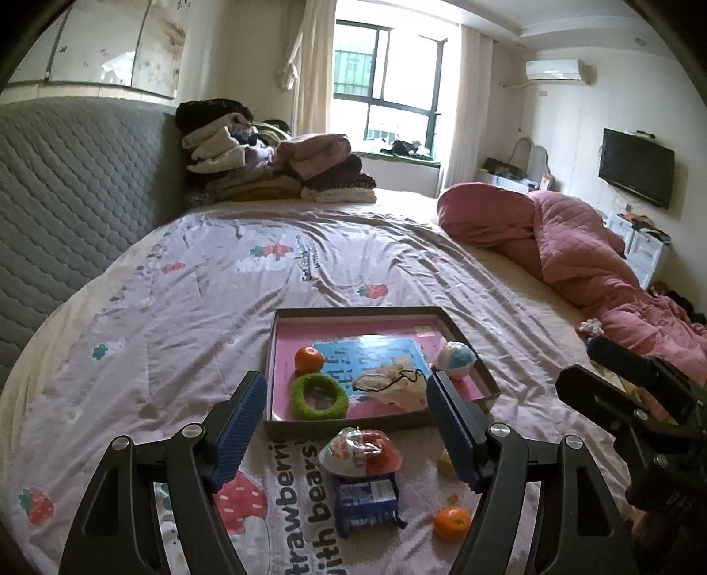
Q: What depth would a depth sensor at the camera report for point (551, 266) (centimetres)? Return JSON.
A: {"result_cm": 63.8}
Q: The blue booklet at (376, 350) to the tangerine at (309, 359), how far (centimetres)? Return JSON.
A: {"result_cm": 11.6}
Q: What's the camera's distance to the blue booklet at (376, 350) (centimetres)? Return JSON.
A: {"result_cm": 42.4}
Q: Work out how far the shallow brown box at (354, 312) is from the camera's viewpoint. Use centimetres. Return JSON.
A: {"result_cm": 47.8}
Q: The white drawstring pouch at (393, 387) closer than the pink quilt at (575, 248)? Return JSON.
A: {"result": true}
